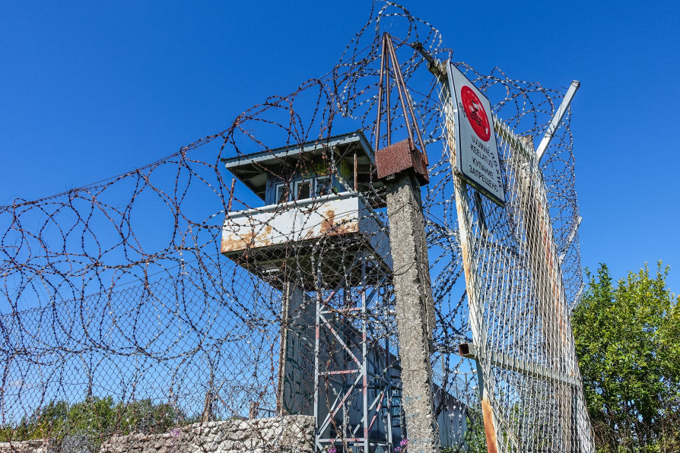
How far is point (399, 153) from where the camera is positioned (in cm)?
278

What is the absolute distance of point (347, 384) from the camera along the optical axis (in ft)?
30.2

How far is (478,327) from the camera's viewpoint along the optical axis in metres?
2.44

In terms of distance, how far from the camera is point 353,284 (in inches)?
281

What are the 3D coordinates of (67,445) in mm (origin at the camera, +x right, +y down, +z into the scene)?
(-3109, 2502, 5762)

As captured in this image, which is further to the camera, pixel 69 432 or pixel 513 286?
pixel 69 432

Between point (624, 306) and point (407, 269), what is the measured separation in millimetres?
4598

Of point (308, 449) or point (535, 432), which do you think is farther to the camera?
point (308, 449)

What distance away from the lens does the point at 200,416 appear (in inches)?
194

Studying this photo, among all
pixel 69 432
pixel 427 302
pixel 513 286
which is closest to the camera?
pixel 427 302

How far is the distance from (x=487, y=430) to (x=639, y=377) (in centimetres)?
374

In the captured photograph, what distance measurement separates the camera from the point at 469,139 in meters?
2.93

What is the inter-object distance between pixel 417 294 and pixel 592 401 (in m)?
3.75

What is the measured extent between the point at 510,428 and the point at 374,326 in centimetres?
246

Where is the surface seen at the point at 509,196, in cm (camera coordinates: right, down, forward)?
(119, -21, 346)

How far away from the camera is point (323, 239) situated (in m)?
3.42

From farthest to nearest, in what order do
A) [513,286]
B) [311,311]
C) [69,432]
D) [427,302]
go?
[311,311], [69,432], [513,286], [427,302]

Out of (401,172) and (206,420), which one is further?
(206,420)

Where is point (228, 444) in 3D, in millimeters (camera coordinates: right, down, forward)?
(-1247, 2440, 5633)

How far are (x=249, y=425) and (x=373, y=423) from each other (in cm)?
446

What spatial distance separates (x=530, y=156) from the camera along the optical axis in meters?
4.00

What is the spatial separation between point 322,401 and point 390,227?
6.49m

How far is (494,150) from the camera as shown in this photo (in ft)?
10.7
